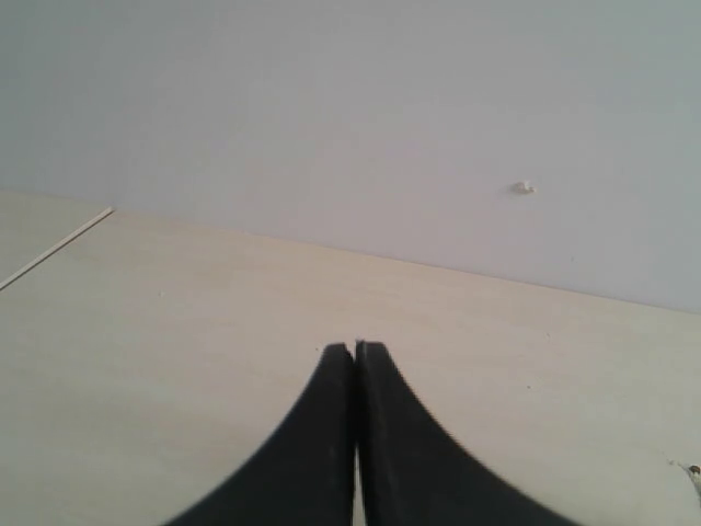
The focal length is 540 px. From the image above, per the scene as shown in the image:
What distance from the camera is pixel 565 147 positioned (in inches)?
23.98

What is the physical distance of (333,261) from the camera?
0.687 m

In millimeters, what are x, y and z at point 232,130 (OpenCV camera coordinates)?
(-139, -130, 650)

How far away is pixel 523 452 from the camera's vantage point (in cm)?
43.3

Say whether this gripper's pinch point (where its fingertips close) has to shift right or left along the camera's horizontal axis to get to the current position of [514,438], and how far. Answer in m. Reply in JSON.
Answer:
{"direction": "right", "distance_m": 0.134}

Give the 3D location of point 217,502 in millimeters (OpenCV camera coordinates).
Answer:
(-15, 31, 64)

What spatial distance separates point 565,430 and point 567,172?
0.970 ft

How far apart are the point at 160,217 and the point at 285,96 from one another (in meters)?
0.252

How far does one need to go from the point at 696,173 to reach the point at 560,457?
0.372m

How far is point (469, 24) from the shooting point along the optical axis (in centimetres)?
55.5

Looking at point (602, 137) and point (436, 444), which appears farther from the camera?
point (602, 137)

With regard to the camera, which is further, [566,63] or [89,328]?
[566,63]

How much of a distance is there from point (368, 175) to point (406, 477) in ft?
1.966

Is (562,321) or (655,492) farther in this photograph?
(562,321)

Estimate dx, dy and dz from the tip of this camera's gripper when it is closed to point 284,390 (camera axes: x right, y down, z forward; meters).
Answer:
(-0.056, 0.097, 0.338)

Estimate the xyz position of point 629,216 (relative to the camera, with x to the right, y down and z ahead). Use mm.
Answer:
(331, -26, 642)

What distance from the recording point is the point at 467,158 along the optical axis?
0.630 meters

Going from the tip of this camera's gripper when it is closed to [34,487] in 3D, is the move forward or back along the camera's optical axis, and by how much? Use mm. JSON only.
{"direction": "forward", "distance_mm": 224}

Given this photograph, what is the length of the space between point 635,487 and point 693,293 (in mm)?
364

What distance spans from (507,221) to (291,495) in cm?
63.7

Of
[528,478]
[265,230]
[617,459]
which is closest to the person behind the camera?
[528,478]

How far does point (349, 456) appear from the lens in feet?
0.284

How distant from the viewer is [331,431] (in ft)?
0.265

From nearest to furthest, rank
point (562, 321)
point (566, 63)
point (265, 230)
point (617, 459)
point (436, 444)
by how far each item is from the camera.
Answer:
point (436, 444), point (617, 459), point (566, 63), point (562, 321), point (265, 230)

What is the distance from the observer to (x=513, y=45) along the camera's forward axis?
1.837ft

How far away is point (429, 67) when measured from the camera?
1.908 ft

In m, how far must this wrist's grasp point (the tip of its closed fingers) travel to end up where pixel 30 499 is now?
0.320
